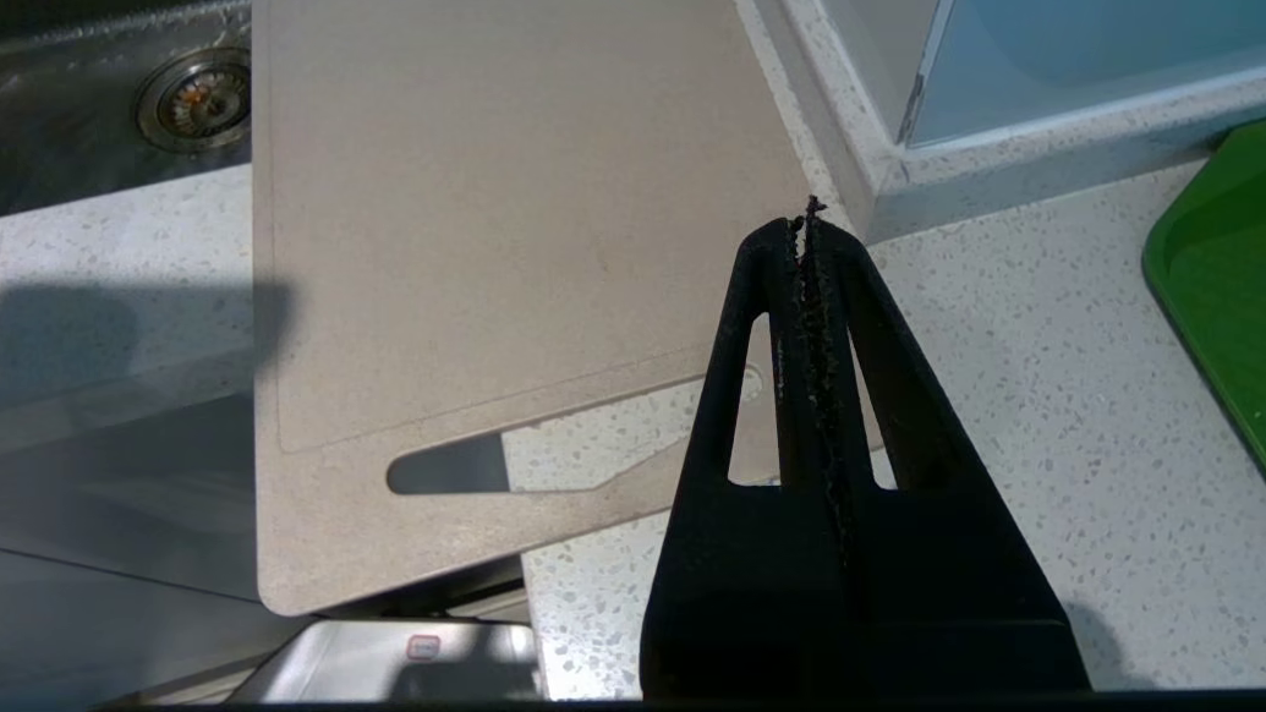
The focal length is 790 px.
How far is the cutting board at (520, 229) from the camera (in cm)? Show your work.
Physical span ≈ 24.7 cm
Endpoints: (256, 277), (803, 179)
Span in the image = √((803 − 256)² + (277 − 179)²) = 556 px
Distance from the camera = focal length × physical span ÷ span in the image = 790 × 24.7 ÷ 556 = 35.1 cm
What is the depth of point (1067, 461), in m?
0.307
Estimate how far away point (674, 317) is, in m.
0.334
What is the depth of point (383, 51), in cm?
40.3
